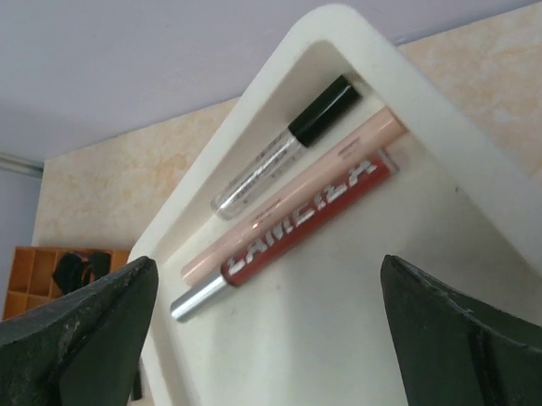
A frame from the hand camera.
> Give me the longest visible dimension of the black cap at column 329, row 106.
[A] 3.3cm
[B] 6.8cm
A
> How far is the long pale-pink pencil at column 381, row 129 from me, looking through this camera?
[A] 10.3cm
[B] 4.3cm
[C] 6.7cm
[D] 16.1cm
D
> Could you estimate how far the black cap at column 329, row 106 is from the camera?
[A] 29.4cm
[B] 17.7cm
B
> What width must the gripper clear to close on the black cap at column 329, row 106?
1.3cm
